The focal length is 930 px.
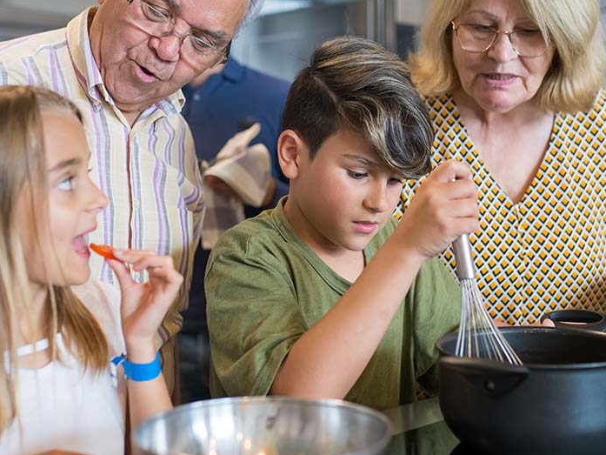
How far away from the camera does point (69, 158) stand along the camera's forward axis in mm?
1004

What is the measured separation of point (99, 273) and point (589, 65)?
90 centimetres

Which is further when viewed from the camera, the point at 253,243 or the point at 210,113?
the point at 210,113

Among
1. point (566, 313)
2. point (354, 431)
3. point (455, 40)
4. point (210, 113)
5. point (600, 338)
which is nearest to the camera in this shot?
point (354, 431)

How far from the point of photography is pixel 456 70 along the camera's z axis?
1.65 metres

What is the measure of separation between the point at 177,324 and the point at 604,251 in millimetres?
767

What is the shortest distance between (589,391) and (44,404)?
569 millimetres

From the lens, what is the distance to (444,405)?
2.90ft

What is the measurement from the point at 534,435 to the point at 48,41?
2.97 ft

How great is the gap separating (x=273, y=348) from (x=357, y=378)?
4.3 inches

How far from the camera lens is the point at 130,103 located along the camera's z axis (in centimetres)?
137

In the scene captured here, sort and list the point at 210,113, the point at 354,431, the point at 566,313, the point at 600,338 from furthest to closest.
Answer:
the point at 210,113, the point at 566,313, the point at 600,338, the point at 354,431

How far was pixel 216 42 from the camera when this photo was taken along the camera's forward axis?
132 cm

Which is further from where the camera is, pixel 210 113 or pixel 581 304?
pixel 210 113

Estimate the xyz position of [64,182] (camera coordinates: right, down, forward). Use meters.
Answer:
(-0.26, -0.05, 1.00)

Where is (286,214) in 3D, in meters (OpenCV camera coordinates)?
(-0.02, -0.02, 1.33)

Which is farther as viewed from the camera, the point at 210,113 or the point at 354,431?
the point at 210,113

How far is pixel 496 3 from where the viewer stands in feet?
5.03

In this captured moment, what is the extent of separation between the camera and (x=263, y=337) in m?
1.12

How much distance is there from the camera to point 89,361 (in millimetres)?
1076

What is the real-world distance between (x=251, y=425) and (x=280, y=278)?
535 mm

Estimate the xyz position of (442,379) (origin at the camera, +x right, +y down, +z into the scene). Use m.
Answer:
(0.13, 0.14, 0.88)

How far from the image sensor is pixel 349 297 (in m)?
1.06
